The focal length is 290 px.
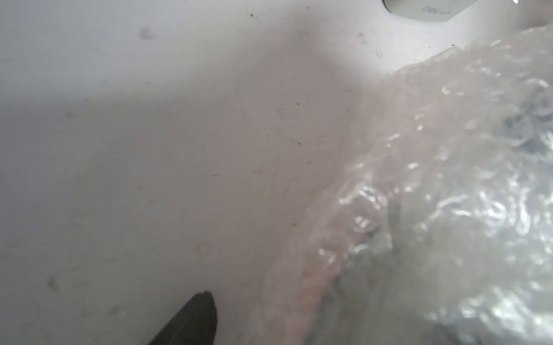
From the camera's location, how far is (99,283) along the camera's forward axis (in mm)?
97

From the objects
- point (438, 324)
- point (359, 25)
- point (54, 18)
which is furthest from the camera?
point (359, 25)

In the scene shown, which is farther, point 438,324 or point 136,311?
point 136,311

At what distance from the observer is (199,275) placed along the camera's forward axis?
0.350 feet

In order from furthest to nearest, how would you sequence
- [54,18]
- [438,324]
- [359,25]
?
[359,25] > [54,18] > [438,324]

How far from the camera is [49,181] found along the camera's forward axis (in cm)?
9.2

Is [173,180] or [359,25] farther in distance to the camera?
[359,25]

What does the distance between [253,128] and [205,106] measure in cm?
1.8

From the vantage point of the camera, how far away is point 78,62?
92 millimetres

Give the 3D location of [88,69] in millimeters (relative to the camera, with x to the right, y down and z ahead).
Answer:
(-55, -29, 93)

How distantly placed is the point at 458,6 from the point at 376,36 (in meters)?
0.048

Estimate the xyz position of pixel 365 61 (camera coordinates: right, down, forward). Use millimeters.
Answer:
(42, -49, 128)

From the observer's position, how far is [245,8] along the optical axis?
0.354 ft

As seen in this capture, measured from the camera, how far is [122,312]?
100mm

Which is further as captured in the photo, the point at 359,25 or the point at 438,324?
the point at 359,25

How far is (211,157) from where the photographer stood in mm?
106

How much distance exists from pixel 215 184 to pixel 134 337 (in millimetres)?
48

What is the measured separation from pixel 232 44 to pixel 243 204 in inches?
2.15

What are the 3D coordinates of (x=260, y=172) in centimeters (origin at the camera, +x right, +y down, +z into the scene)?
(-0.5, -0.1, 11.2)

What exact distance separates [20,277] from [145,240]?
29 mm

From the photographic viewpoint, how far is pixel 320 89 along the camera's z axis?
11.9 cm

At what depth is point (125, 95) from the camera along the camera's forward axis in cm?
9.6

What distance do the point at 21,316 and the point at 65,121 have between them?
5.0 centimetres
